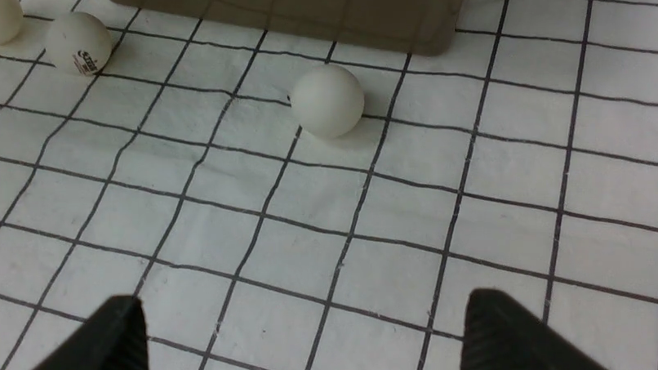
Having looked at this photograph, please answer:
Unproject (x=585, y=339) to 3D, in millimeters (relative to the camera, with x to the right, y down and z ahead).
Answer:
(111, 67, 333)

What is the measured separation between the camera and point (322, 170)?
1.321 ft

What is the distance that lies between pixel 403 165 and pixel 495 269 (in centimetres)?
7.6

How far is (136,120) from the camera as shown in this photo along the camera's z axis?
44.1cm

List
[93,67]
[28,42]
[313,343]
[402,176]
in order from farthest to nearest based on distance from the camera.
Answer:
[28,42] > [93,67] > [402,176] > [313,343]

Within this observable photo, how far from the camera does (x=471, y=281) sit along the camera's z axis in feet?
1.164

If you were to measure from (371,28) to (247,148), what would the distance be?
0.333ft

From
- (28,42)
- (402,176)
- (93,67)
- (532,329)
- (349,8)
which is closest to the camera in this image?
(532,329)

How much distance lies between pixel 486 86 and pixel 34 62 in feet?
0.959

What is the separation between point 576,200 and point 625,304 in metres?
0.058

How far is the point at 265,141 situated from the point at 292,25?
8.6 centimetres

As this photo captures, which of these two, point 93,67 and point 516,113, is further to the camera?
point 93,67

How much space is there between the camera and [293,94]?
40.4 cm

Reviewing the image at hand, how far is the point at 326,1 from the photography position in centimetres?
42.0

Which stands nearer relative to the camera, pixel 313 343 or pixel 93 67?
pixel 313 343

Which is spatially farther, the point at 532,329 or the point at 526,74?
the point at 526,74

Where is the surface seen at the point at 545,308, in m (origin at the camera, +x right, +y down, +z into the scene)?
(0.097, 0.055, 0.343)

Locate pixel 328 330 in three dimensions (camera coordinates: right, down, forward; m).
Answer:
(0.000, 0.067, 0.346)

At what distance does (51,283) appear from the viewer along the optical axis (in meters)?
0.379

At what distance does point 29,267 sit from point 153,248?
6.8cm

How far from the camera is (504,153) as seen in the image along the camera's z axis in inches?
15.64

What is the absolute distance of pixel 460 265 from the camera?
1.182 ft

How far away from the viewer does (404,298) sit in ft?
1.157
